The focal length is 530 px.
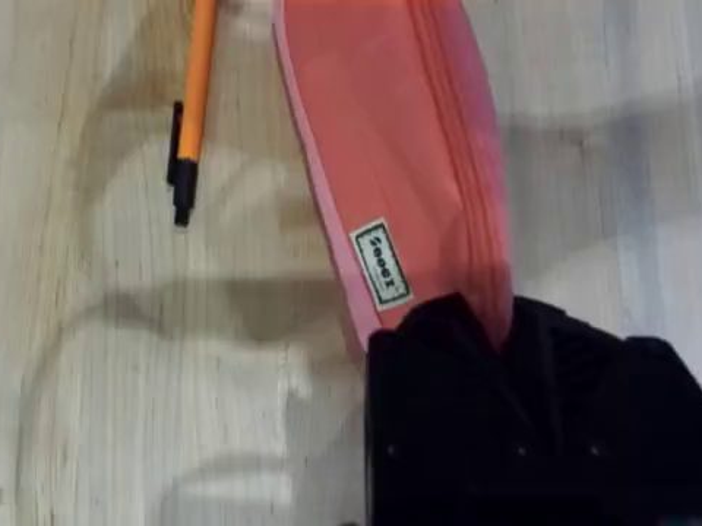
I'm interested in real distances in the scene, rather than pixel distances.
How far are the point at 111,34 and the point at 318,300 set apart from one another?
17.6cm

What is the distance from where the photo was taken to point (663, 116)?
0.993 ft

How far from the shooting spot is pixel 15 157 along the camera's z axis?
26.5cm

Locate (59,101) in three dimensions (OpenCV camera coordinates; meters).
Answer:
(-0.147, -0.082, 0.271)

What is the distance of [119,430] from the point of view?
0.249 meters

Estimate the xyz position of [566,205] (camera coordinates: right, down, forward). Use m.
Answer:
(0.117, -0.031, 0.288)

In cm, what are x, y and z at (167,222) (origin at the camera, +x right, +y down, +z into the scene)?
(-9.1, -2.0, 26.7)

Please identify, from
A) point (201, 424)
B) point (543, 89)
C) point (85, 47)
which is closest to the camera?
point (201, 424)

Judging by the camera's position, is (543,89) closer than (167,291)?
No

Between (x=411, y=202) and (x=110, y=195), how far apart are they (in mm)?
158

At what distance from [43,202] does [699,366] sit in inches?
13.67

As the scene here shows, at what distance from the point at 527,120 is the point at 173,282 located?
20.7cm

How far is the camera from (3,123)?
0.267 m

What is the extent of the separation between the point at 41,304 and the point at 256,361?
0.346 feet

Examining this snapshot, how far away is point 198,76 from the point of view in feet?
0.894

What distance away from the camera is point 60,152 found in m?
0.267

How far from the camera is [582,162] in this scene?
0.293 m

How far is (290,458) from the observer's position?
0.254m

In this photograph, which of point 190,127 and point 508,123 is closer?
point 190,127

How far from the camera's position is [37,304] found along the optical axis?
255mm

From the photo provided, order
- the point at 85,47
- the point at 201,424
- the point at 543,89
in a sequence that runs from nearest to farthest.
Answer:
1. the point at 201,424
2. the point at 85,47
3. the point at 543,89
